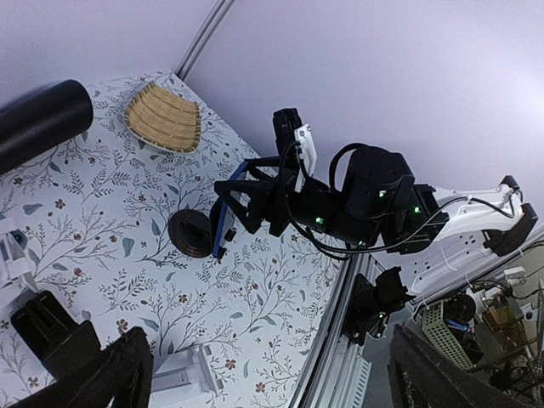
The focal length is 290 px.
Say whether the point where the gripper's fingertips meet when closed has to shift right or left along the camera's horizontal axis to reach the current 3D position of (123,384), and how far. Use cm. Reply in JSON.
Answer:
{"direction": "left", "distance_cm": 4.8}

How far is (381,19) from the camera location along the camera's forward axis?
0.533 meters

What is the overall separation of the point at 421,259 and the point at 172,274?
0.461 meters

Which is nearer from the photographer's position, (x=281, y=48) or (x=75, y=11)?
(x=75, y=11)

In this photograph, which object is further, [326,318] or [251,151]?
[251,151]

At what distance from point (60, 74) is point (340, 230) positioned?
0.563m

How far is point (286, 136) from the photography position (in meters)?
0.316

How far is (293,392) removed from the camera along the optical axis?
41.2 centimetres

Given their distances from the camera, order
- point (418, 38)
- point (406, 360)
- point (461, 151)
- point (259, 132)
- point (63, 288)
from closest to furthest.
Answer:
1. point (406, 360)
2. point (63, 288)
3. point (418, 38)
4. point (461, 151)
5. point (259, 132)

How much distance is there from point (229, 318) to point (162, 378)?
0.555 feet

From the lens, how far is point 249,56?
0.695 meters

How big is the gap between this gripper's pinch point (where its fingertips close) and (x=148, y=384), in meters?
0.048

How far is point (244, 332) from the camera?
433 mm

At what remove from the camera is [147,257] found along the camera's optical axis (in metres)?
0.408

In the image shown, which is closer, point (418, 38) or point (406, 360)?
point (406, 360)

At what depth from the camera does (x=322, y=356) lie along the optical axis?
19.46 inches

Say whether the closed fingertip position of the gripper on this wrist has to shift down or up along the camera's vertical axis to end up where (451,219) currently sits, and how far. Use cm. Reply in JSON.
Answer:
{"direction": "up", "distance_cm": 2.6}

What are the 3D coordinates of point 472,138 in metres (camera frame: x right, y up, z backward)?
(0.478, 0.144, -0.558)

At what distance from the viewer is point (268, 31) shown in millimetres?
645

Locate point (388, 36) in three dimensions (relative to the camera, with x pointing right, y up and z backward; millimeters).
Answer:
(267, 367, -545)

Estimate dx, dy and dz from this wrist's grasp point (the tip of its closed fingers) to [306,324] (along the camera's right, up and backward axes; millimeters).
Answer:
(71, -187, -427)

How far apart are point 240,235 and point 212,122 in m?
0.322

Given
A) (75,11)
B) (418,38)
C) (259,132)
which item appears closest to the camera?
(75,11)

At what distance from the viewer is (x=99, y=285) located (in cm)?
33.5

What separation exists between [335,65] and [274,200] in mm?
456

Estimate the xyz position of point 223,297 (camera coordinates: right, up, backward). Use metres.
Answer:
(-0.075, -0.159, -0.449)

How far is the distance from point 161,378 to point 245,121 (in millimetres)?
661
